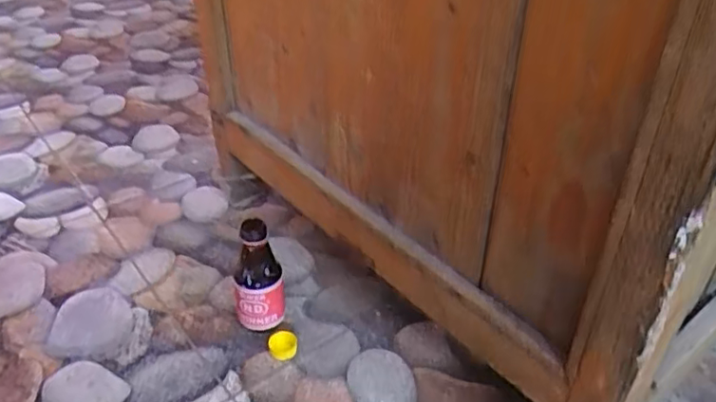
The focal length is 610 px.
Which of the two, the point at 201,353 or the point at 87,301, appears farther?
the point at 87,301

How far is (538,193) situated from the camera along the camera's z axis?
0.440 metres

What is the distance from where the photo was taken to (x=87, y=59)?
4.784 ft

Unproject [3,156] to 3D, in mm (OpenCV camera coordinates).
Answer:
(-627, -78, 1072)

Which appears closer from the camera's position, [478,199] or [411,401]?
[478,199]

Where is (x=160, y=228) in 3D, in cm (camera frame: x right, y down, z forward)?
(-28.4, 4.0, 87.3)

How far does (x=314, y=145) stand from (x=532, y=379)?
1.251 feet

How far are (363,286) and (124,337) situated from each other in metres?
0.289

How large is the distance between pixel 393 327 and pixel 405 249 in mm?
153

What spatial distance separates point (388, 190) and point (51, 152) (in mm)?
738

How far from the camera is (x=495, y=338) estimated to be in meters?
0.507

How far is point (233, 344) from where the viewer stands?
2.255 feet

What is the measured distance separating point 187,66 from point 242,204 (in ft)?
2.032

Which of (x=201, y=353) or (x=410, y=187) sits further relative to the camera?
(x=201, y=353)

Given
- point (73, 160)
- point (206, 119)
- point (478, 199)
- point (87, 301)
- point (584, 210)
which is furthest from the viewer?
point (206, 119)

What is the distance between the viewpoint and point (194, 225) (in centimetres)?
88.9

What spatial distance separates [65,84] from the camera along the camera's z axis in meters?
1.372

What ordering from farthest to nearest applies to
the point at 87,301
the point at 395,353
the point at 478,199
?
the point at 87,301 > the point at 395,353 > the point at 478,199

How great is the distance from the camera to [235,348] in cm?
68.1

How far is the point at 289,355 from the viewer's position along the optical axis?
26.04 inches

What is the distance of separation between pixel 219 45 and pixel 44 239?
0.371 metres

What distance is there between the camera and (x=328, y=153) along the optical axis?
704mm

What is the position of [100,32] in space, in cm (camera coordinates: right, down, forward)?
(-73.5, -48.0, 172.6)
